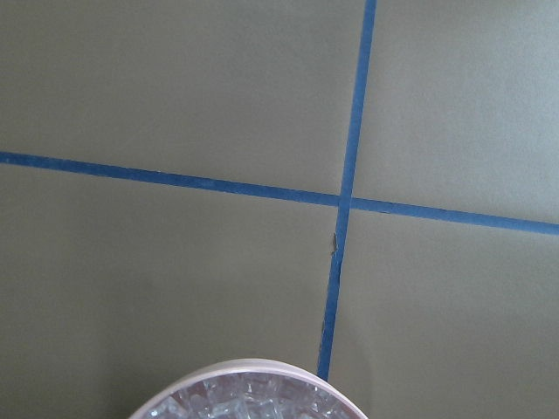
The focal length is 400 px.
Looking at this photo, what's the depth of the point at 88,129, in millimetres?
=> 345 millimetres
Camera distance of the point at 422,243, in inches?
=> 14.2 inches
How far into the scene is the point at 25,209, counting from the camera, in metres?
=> 0.340 metres
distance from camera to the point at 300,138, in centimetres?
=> 35.6 centimetres
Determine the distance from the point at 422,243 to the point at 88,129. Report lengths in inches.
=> 12.1 inches
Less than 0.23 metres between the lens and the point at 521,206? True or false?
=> false
